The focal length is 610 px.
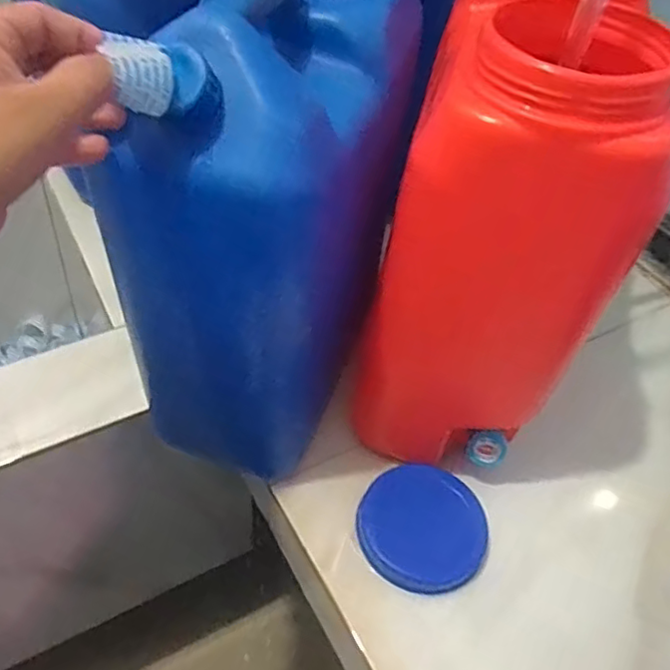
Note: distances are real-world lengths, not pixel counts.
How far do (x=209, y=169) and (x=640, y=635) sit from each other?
53.1 cm

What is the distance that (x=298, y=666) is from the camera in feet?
4.331

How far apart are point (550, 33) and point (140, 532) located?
2.436 ft

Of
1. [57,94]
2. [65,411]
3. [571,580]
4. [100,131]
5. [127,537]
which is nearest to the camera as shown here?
[57,94]

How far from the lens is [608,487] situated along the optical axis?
2.101 feet

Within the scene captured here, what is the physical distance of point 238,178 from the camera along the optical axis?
14.04 inches

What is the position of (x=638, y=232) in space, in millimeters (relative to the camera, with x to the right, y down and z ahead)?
(191, -64, 412)

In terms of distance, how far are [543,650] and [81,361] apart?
54.8 cm

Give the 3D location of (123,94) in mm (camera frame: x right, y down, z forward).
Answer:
(-105, -118, 298)

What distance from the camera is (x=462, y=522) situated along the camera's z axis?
0.586m

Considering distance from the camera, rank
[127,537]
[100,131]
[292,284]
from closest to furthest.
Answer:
[100,131], [292,284], [127,537]

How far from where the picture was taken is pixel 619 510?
2.047ft

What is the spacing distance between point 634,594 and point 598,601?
0.035 metres

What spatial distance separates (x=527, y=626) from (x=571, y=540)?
95 millimetres

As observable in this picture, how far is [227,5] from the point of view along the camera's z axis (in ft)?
1.203

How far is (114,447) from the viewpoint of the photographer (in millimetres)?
766

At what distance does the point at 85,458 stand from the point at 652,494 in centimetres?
65.3

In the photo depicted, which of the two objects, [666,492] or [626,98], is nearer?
[626,98]

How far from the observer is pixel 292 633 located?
1.334 metres

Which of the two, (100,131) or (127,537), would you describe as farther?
(127,537)

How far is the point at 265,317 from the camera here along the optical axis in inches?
16.73

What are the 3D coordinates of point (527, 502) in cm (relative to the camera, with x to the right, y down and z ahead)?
(19.0, 16.7, 62.3)
